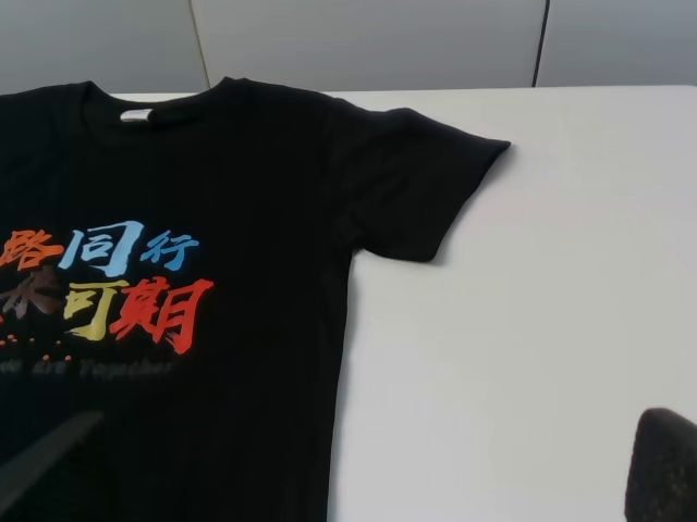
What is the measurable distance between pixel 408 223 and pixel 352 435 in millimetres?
194

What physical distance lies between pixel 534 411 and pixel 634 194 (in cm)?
23.8

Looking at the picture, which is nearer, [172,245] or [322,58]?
[172,245]

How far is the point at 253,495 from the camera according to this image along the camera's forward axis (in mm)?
381

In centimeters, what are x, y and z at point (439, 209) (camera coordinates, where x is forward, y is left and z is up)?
(54.8, -7.3, 4.5)

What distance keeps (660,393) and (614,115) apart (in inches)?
12.20

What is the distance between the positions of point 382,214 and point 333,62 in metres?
0.264

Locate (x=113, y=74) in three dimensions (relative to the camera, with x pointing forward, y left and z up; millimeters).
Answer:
(751, 266, 213)

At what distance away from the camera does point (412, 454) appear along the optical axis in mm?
400

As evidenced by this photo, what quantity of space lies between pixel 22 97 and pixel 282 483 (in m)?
0.507

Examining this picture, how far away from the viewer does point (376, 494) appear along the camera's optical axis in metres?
0.384

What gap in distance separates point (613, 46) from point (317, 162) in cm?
35.8

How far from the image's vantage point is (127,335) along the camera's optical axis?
1.535 ft

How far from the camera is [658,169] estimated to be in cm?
57.7

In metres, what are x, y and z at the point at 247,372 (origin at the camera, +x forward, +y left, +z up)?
(0.443, 0.069, -0.073)

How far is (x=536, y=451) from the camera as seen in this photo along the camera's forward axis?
39.8 cm

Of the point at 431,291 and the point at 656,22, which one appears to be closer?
the point at 431,291

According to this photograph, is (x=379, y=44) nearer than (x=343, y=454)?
No

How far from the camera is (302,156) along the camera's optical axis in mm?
602

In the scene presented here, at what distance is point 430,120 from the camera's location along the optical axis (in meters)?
0.630

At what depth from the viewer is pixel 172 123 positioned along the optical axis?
2.101 ft
